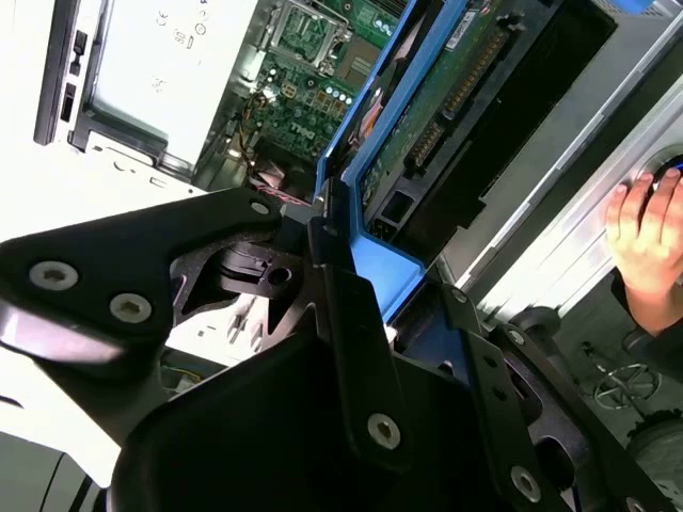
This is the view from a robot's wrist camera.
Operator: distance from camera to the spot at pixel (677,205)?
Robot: 44.7 cm
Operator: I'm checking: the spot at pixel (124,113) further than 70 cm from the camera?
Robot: No
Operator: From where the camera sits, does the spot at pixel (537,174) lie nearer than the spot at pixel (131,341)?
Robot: No
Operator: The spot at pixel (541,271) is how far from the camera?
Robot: 56.9 cm
